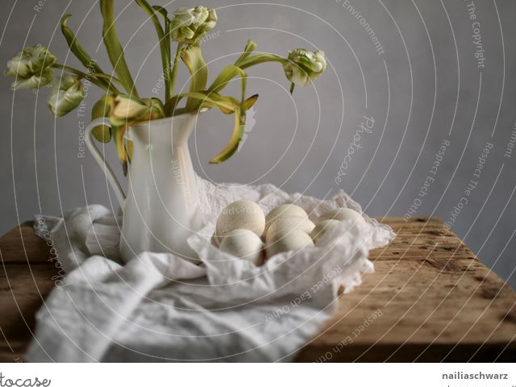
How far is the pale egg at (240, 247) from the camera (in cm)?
58.6
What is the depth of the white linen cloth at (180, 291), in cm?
53.8
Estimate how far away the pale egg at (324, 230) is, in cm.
62.3
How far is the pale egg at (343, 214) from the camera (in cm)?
65.3
